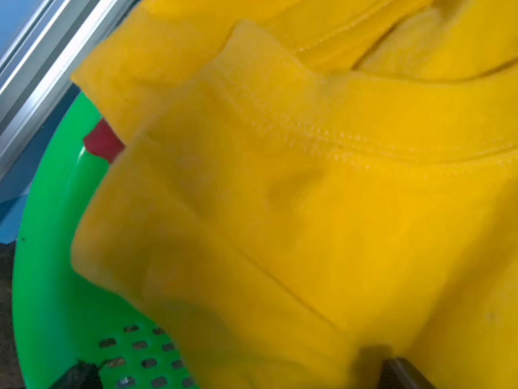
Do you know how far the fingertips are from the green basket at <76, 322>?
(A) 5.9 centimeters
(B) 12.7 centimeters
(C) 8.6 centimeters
(A) 5.9 centimeters
